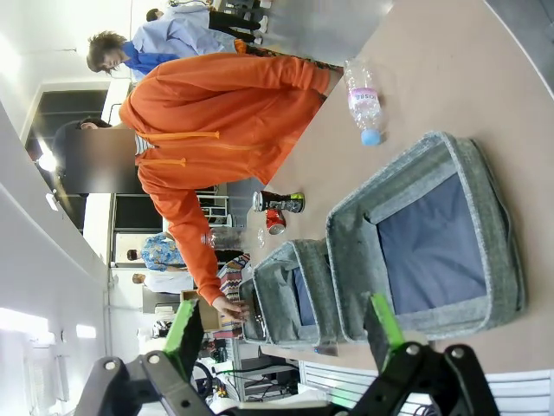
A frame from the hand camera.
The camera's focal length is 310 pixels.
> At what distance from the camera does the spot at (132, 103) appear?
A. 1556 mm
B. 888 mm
B.
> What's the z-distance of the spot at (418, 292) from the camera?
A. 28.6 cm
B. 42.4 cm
B.
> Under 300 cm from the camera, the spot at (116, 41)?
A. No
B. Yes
B.
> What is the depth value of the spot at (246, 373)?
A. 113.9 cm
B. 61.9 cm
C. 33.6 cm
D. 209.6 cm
D.
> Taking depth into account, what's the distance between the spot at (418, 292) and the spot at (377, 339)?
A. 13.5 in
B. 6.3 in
A.
